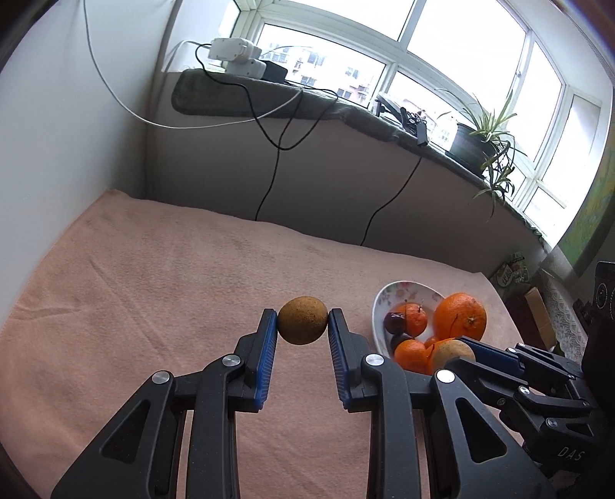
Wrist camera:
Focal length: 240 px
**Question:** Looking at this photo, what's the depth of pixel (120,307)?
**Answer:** Pixel (120,307) is at a depth of 6.8 inches.

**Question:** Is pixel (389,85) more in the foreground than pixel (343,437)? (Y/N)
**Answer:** N

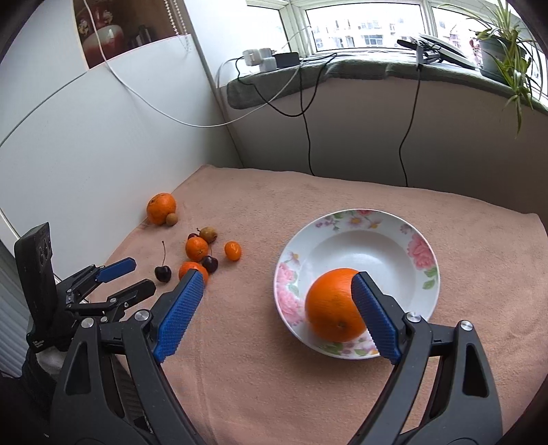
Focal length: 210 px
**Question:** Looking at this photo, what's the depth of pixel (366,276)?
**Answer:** Pixel (366,276) is at a depth of 4.0 inches.

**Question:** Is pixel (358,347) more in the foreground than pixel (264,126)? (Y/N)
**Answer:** Y

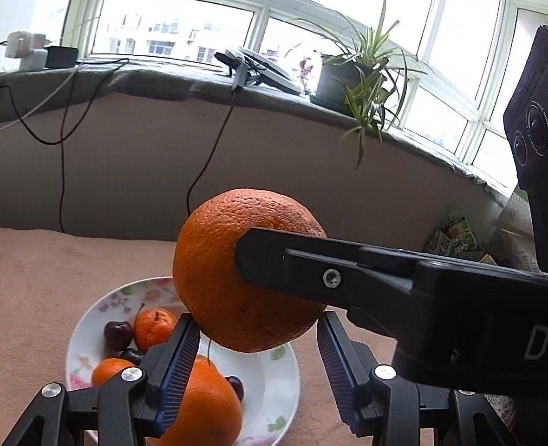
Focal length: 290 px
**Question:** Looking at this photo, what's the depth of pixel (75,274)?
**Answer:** Pixel (75,274) is at a depth of 9.7 inches.

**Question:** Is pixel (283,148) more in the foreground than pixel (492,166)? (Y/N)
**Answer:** Y

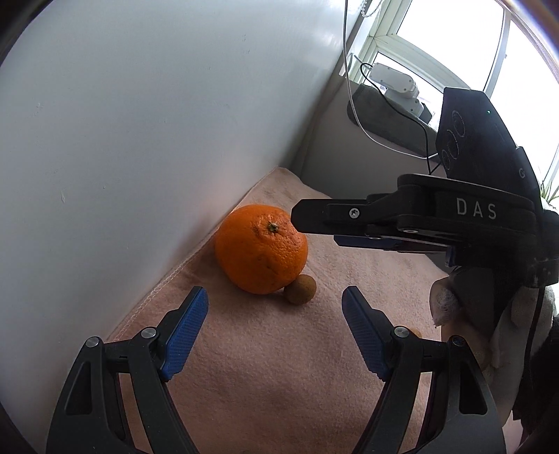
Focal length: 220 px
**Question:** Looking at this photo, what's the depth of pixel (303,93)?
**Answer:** Pixel (303,93) is at a depth of 9.2 inches.

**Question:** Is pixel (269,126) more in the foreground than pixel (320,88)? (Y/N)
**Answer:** Y

